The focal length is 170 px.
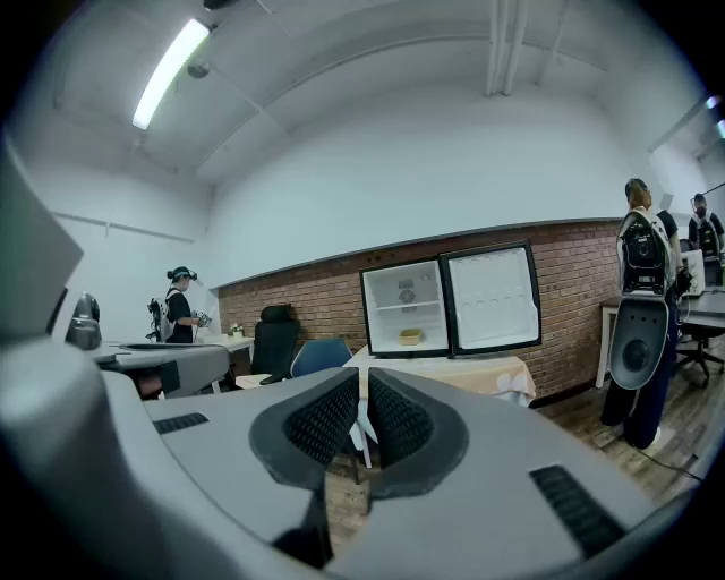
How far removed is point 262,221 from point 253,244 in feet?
0.872

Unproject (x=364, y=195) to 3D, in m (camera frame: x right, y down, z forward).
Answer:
(0.001, -0.705, 1.245)

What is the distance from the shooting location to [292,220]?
1471 millimetres

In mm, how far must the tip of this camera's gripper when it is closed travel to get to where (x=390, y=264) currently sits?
794

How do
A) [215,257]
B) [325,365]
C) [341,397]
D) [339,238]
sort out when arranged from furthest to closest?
[215,257]
[339,238]
[325,365]
[341,397]

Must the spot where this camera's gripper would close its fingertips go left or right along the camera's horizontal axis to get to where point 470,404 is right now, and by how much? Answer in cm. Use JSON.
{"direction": "right", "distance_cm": 5.2}

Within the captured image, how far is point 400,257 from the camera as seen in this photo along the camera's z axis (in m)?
1.283

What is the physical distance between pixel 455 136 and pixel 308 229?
1.449 m

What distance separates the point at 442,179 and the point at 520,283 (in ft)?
2.937

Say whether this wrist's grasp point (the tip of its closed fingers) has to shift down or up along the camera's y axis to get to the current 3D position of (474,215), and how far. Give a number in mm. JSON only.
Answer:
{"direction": "up", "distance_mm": 523}

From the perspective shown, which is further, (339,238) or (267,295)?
(267,295)

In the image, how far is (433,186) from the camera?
3.529 feet

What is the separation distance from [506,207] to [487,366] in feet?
3.395

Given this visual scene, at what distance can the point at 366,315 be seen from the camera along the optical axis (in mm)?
907

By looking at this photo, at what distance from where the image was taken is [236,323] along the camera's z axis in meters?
1.844

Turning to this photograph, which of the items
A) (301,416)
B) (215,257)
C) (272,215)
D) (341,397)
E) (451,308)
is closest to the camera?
(301,416)

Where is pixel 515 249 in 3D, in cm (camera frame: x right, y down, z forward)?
(65.6, -15.7, 59.1)

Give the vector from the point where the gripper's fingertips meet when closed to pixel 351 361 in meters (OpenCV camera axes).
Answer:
(-0.062, 0.371, 0.803)

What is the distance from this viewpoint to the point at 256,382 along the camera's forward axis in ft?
3.240

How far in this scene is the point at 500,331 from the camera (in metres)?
0.620

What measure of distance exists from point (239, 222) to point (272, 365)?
1711 mm

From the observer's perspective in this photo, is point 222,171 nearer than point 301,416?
No

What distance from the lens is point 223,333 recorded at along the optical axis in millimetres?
2111

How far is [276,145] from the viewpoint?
1630 millimetres

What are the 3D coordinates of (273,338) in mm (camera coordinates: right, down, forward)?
(-840, 484, 1449)

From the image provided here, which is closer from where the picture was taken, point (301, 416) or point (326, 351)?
point (301, 416)

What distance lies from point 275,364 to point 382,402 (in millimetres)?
1616
